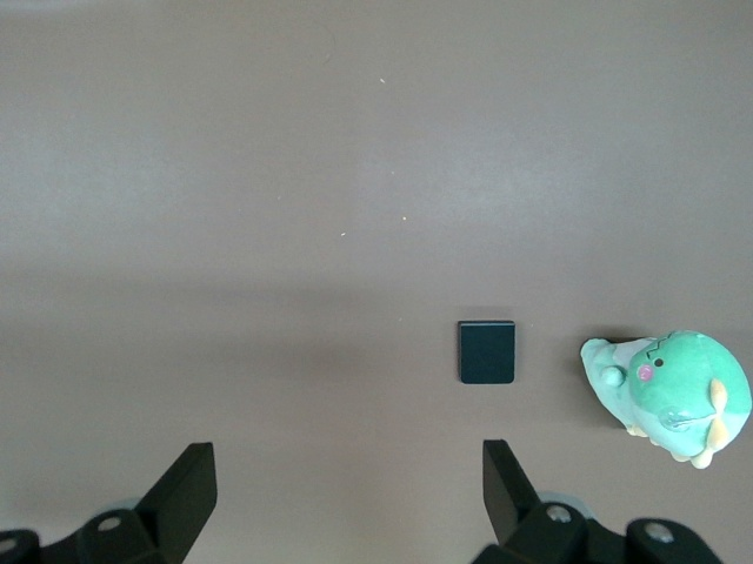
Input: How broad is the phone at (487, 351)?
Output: 7.4 centimeters.
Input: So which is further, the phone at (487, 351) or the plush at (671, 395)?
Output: The phone.
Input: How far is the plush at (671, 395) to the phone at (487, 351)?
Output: 21.7 centimeters.
